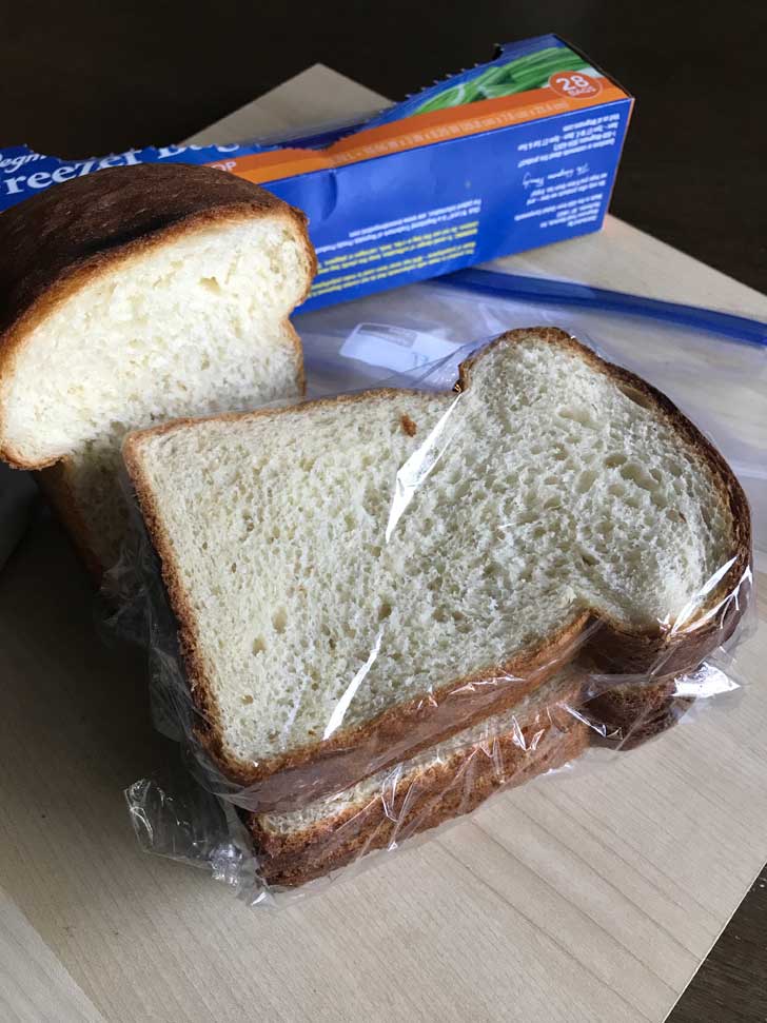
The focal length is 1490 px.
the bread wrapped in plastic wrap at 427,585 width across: 5.3 inches.
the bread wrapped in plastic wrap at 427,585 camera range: 12.8 inches.
